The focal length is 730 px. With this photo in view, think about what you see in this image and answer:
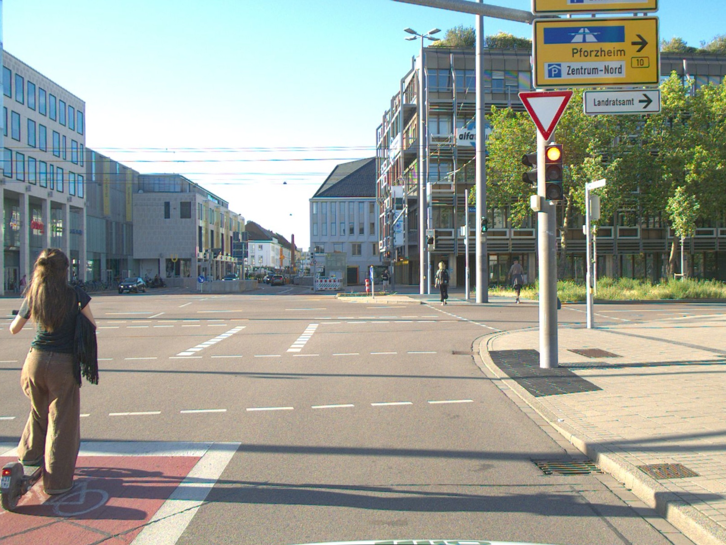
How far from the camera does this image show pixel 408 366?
1143 cm

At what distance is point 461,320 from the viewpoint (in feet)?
69.4

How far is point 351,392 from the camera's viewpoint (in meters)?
9.00

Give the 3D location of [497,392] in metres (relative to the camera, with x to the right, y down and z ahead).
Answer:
(1.68, 1.42, 9.10)

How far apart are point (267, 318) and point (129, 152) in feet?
49.9

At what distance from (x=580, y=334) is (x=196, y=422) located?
36.6ft

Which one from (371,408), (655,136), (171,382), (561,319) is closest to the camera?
(371,408)

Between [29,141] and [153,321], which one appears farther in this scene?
[29,141]

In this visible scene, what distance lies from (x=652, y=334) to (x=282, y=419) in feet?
35.6

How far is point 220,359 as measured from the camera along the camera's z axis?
12.2m

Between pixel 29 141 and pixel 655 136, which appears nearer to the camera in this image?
pixel 655 136

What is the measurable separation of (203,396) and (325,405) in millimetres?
1673

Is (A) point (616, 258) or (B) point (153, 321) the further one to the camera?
(A) point (616, 258)

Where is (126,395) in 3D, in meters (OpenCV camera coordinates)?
(-2.82, 1.40, 8.88)

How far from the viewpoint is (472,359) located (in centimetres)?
1237

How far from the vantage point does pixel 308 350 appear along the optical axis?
536 inches

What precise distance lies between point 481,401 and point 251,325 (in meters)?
12.2

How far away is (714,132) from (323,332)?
161 ft

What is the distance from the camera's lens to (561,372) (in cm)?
1072

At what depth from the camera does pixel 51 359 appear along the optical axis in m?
4.98

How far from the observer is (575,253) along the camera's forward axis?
2790 inches

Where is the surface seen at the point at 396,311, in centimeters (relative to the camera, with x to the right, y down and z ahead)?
(116, 126, 2491)

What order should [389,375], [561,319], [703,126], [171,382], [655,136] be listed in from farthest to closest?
[655,136] > [703,126] > [561,319] > [389,375] > [171,382]
